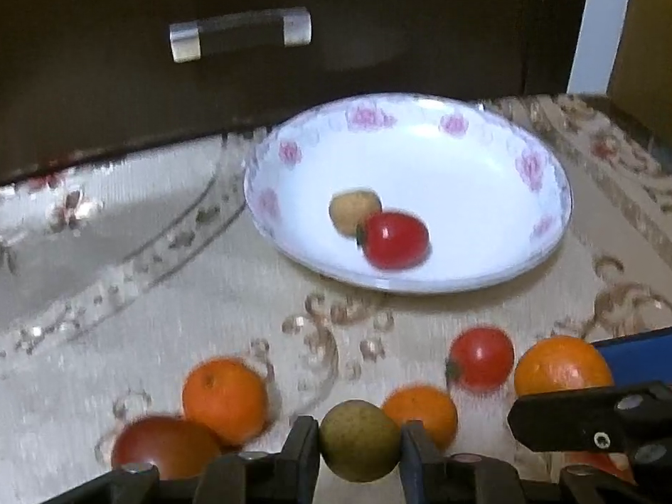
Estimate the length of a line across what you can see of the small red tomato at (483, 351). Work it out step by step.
Real size ≈ 2.9 cm
Opposite edges: (470, 391), (491, 327)
Size in pixels = √((491 - 470)² + (391 - 327)²) = 67 px
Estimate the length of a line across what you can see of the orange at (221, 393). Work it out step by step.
Real size ≈ 3.6 cm
Opposite edges: (189, 373), (265, 422)
Size in pixels = √((265 - 189)² + (422 - 373)²) = 90 px
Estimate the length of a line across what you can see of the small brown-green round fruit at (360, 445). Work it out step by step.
Real size ≈ 2.4 cm
Opposite edges: (360, 400), (360, 482)
Size in pixels = 482 - 400 = 82 px
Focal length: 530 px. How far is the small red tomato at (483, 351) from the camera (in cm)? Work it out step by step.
Distance from the camera = focal length × real size / size in pixels = 530 × 2.9 / 67 = 22.9 cm
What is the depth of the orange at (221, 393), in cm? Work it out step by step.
Distance from the camera = focal length × real size / size in pixels = 530 × 3.6 / 90 = 21.2 cm
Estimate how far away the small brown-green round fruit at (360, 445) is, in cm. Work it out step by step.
Distance from the camera = focal length × real size / size in pixels = 530 × 2.4 / 82 = 15.5 cm
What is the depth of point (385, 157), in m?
0.33
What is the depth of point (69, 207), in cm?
30.3
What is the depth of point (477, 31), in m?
0.35
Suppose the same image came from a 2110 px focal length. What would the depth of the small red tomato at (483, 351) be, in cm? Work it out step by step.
Distance from the camera = focal length × real size / size in pixels = 2110 × 2.9 / 67 = 91.3 cm
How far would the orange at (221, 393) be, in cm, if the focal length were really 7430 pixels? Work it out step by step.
Distance from the camera = focal length × real size / size in pixels = 7430 × 3.6 / 90 = 297.2 cm
